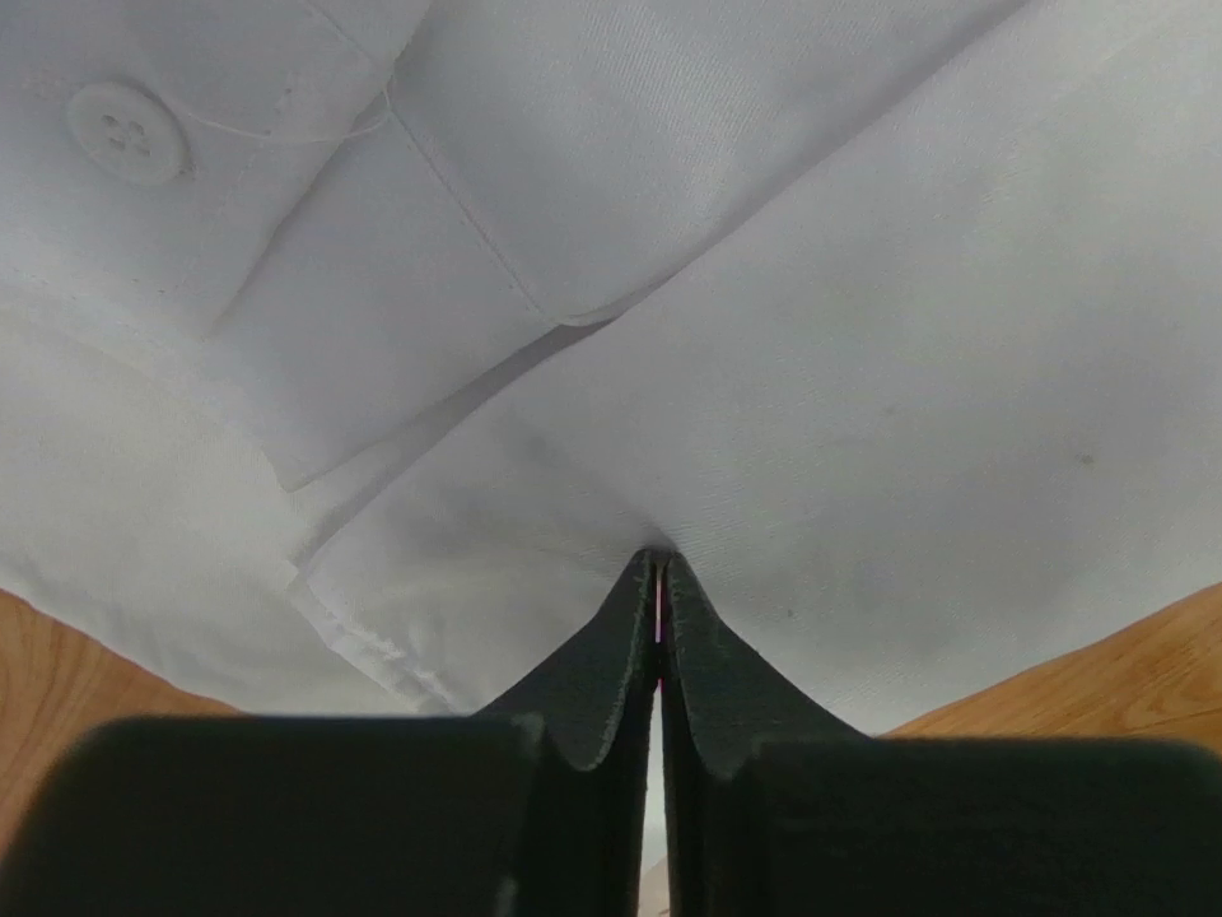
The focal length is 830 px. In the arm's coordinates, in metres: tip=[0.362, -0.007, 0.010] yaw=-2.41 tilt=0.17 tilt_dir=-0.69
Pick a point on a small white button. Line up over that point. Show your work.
Small white button: at (126, 131)
Where the gripper would land: (658, 566)
Offset right in the image ≈ -0.064 m
Offset up in the image ≈ 0.079 m
Image right, in the arm's axes = (cos(yaw), sin(yaw)) = (cos(-2.41), sin(-2.41)) = (-0.744, -0.668)
Image up, in the arm's axes = (-sin(yaw), cos(yaw)) = (0.668, -0.744)
Move = offset right · image right + offset up · image up = -0.064 · (-0.744, -0.668) + 0.079 · (0.668, -0.744) = (0.100, -0.016) m
New position = tip + move = (0.362, -0.007) + (0.100, -0.016) = (0.462, -0.023) m
Length of the move = √(0.100² + (-0.016)²) = 0.101 m
Lined up to begin with (within 0.02 m)? 0.101 ≥ 0.02, so no
